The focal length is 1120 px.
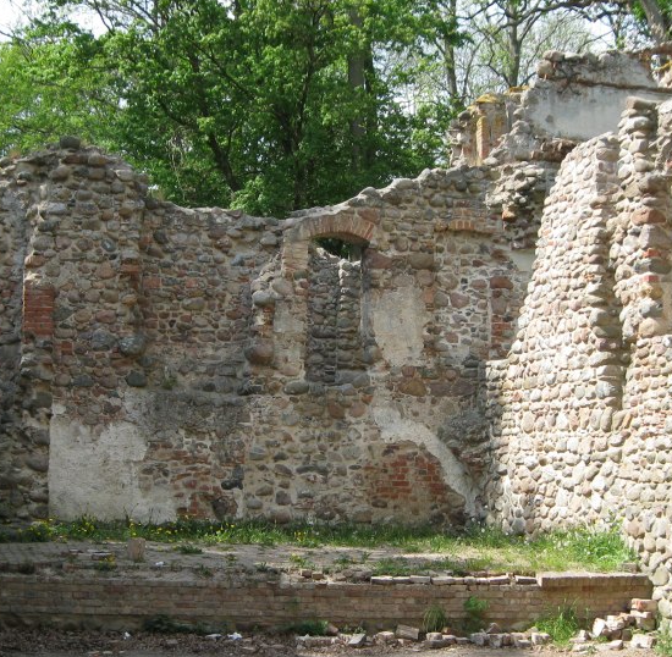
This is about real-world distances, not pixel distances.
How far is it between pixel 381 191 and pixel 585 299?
12.2 feet

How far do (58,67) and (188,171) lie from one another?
334 centimetres

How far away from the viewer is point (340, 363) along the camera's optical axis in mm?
15137

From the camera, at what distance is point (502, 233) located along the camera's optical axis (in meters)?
14.6

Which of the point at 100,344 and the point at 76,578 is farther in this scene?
the point at 100,344

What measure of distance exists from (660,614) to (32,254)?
25.6 feet

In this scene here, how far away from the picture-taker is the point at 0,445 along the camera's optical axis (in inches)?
493

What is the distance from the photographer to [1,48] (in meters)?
26.7

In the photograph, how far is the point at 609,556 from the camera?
1042cm

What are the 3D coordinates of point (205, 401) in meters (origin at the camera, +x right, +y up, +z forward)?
(-1.53, -0.86, 13.15)

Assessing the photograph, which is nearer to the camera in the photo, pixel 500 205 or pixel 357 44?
pixel 500 205

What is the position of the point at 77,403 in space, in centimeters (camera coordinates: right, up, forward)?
(-295, -86, 1274)

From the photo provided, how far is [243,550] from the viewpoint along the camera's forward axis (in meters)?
10.9

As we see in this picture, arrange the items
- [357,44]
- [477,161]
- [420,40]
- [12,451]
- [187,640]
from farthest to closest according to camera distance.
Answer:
1. [420,40]
2. [357,44]
3. [477,161]
4. [12,451]
5. [187,640]

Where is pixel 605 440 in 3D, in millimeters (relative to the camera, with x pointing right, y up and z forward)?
(2658, -1103, 11054)

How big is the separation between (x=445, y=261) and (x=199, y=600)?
657 centimetres

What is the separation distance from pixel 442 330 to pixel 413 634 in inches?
221

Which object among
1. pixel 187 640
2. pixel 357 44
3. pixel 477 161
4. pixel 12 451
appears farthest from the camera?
pixel 357 44

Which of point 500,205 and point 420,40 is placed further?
point 420,40

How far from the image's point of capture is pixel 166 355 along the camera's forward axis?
44.4 ft

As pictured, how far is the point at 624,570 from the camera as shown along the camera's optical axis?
33.0 ft

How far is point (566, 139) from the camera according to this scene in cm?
1598

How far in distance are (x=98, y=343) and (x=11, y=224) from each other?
1.84 m
